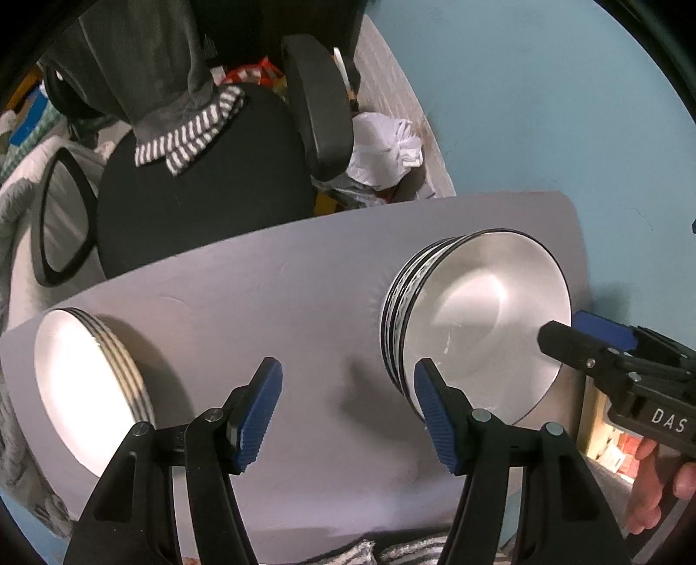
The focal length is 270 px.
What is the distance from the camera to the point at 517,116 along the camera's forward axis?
26.1 cm

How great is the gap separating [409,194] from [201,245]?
518 mm

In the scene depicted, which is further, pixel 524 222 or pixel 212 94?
pixel 212 94

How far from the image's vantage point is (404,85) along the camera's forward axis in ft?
1.669

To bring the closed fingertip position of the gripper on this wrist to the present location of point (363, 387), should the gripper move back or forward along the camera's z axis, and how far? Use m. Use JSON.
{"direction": "forward", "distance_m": 0.072}

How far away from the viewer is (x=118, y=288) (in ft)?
0.569

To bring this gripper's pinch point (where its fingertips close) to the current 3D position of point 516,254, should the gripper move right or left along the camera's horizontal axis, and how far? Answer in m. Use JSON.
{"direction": "right", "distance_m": 0.093}

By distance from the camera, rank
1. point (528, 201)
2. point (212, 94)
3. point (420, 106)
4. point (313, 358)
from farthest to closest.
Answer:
1. point (420, 106)
2. point (212, 94)
3. point (528, 201)
4. point (313, 358)

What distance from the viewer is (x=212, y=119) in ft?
1.158

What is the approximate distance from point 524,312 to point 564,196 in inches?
8.74

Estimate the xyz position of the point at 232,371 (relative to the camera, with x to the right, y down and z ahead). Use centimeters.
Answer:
(-8.9, 6.2, 19.0)

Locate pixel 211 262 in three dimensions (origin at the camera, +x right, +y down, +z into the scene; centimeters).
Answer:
(-10.3, -2.3, 18.6)

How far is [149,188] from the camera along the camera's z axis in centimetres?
37.4

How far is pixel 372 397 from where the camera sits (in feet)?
0.669

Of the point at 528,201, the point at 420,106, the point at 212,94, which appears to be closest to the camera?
the point at 528,201

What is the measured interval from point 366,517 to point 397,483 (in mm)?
59

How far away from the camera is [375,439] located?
0.205 metres

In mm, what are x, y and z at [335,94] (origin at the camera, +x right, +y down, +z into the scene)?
(-12, -233, 252)

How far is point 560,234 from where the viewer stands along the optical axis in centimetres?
22.7

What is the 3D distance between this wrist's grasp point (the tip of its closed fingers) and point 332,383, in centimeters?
7.9

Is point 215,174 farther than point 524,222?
Yes

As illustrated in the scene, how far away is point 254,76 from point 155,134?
48.5 centimetres

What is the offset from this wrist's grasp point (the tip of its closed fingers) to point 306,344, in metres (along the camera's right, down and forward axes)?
(-0.029, 0.004, 0.066)

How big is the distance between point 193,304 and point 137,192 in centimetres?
39.2

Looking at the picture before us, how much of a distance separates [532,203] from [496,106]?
21.1cm

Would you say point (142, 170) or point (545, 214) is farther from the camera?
point (142, 170)

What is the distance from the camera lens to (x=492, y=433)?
6.3 centimetres
